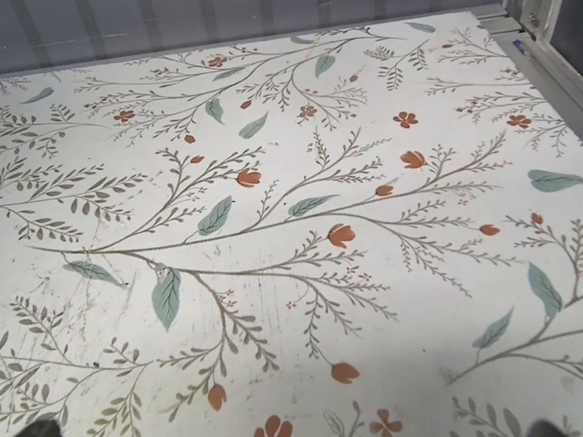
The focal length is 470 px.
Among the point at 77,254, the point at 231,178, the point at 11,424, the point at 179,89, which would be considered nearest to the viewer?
the point at 11,424

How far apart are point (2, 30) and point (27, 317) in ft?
0.998

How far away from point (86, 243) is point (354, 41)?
0.881ft

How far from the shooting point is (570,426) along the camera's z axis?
18.9 cm

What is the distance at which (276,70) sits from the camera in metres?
0.379

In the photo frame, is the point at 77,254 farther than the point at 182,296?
Yes

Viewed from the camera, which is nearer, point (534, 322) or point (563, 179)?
point (534, 322)

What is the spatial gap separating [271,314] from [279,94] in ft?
0.598

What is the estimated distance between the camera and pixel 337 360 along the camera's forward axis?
0.214 m

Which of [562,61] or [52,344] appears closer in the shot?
[52,344]

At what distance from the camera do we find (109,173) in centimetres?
31.1

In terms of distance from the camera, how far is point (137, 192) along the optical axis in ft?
0.973

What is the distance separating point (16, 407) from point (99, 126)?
0.199 metres

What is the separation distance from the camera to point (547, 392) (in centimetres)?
19.8

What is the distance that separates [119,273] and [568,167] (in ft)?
0.882

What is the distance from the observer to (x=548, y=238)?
24.8 cm

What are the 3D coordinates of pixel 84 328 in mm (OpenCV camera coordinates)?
(-104, 50, 237)

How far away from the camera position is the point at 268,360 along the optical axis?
0.217m

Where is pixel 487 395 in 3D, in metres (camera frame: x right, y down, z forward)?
(0.082, 0.068, 0.199)

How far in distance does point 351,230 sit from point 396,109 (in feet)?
0.371

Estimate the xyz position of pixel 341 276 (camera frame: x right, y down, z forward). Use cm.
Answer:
(2.5, 2.7, 24.3)

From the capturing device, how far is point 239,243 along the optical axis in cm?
26.4

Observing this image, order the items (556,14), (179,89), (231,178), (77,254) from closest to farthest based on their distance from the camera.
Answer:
(77,254), (231,178), (179,89), (556,14)
